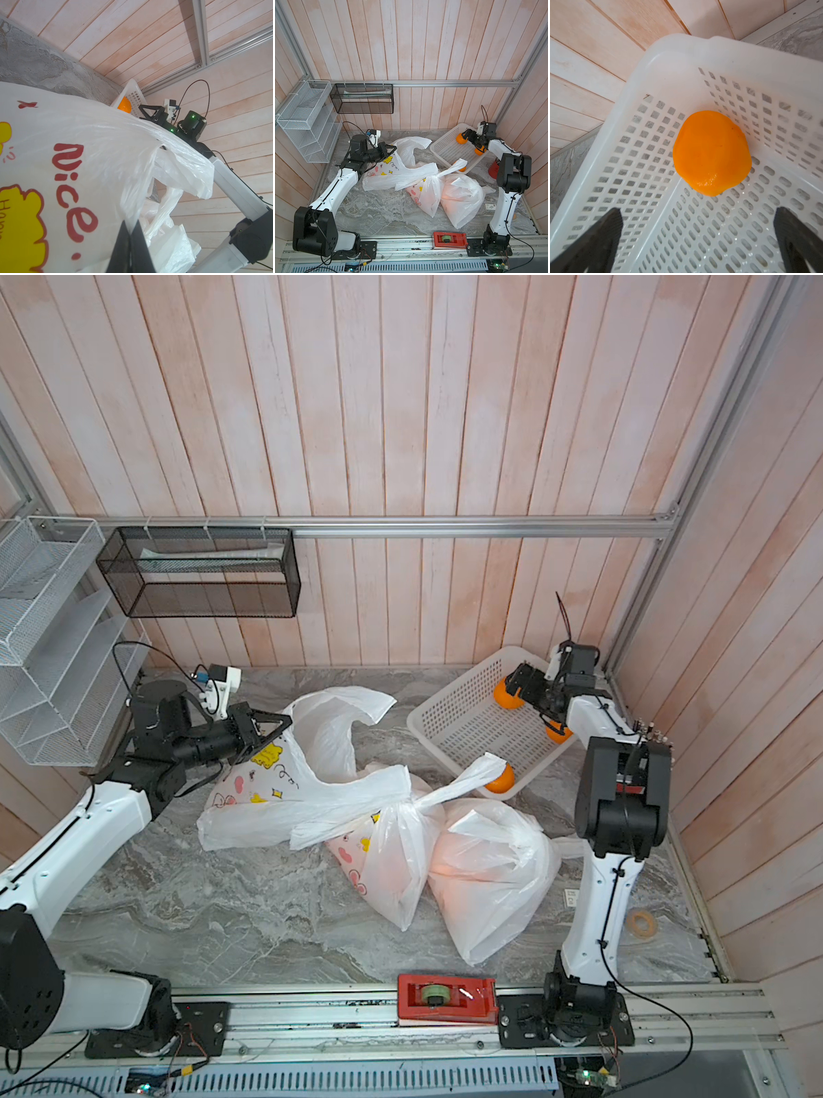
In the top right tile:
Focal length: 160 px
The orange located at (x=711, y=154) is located 5.0 cm from the end effector's fingertips.
